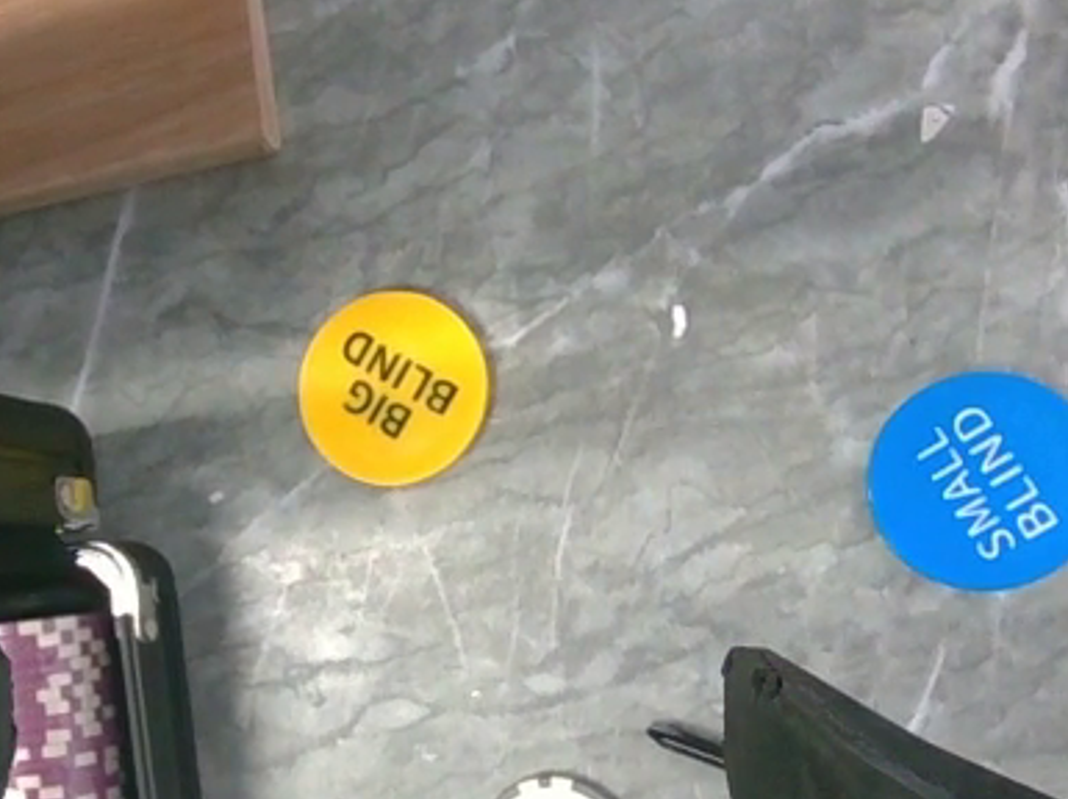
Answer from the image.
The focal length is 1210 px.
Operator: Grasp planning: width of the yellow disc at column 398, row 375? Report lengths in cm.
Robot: 5.0cm
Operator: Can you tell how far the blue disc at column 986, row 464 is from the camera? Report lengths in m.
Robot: 0.275m
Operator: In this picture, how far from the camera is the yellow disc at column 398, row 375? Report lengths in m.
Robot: 0.311m
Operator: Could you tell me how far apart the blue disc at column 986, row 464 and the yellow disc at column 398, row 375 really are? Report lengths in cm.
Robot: 14.2cm
